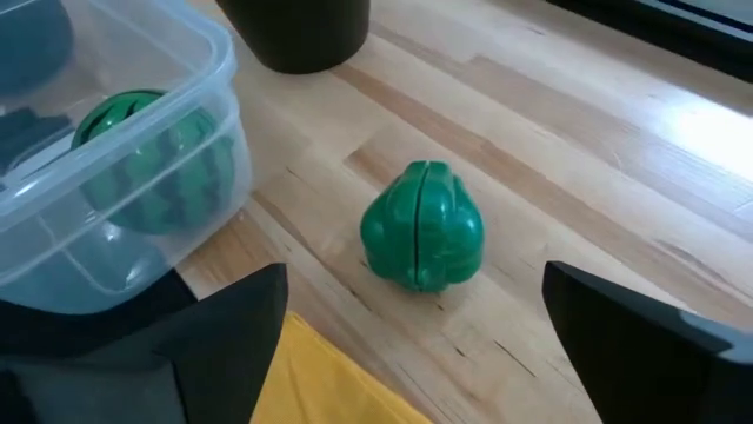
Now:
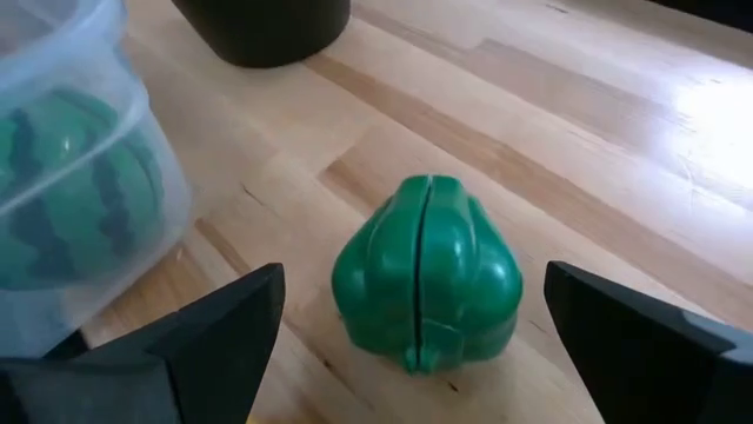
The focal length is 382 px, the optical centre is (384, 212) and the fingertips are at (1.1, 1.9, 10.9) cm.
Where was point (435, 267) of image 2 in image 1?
[428, 219]
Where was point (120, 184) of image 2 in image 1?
[217, 163]
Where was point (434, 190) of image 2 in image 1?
[430, 171]
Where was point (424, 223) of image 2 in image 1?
[421, 192]
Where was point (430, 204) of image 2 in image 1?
[426, 180]
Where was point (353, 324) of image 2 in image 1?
[374, 256]
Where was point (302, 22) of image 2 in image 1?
[332, 40]
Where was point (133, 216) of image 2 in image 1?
[222, 185]
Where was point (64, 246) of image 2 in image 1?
[183, 202]
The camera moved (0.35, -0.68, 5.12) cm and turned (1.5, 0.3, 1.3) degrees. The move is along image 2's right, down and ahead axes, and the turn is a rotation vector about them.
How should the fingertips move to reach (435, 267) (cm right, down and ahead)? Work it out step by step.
In image 1: (428, 219)
Lens distortion: small
Without the rotation = (428, 219) rotated by (-1.5, -0.3, -1.3) degrees = (426, 228)
Parallax in y = 228 - 267 = -39 px
Pixels from centre = 228 - 212 = 16 px
Depth = (focal length * move down - pixels from centre * move ahead) / parallax = (382 * (-0.68) - 16 * 5.12) / (-39) = (-259.76 - 81.92) / (-39) = -341.68 / (-39) = 8.8 cm
Right of the camera = (x - centre x) * depth / focal length = (435 - 384) * 8.8 / 382 = 1.2 cm
Down from the camera = (y - centre y) * depth / focal length = (267 - 212) * 8.8 / 382 = 1.3 cm
Offset = (right, down, depth) - fingertips = (1.2, 1.3, 8.8) - (1.1, 1.9, 10.9) = (0.1, -0.6, -2.1) cm
Would the fingertips close on that exact spot? maybe
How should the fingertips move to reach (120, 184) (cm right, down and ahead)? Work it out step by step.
In image 1: (217, 163)
Lens distortion: small
Without the rotation = (217, 163) rotated by (-1.5, -0.3, -1.3) degrees = (214, 177)
Parallax in x = 214 - 120 = 94 px
Pixels from centre = 214 - 384 = -170 px
Depth = (focal length * move right - pixels from centre * move ahead) / parallax = (382 * 0.35 - (-170) * 5.12) / 94 = (133.7 - (-870.4)) / 94 = 1004.1 / 94 = 10.7 cm
Right of the camera = (x - centre x) * depth / focal length = (120 - 384) * 10.7 / 382 = -7.4 cm
Down from the camera = (y - centre y) * depth / focal length = (184 - 212) * 10.7 / 382 = -0.8 cm
Offset = (right, down, depth) - fingertips = (-7.4, -0.8, 10.7) - (1.1, 1.9, 10.9) = (-8.5, -2.7, -0.2) cm
Would the fingertips close on that exact spot? no
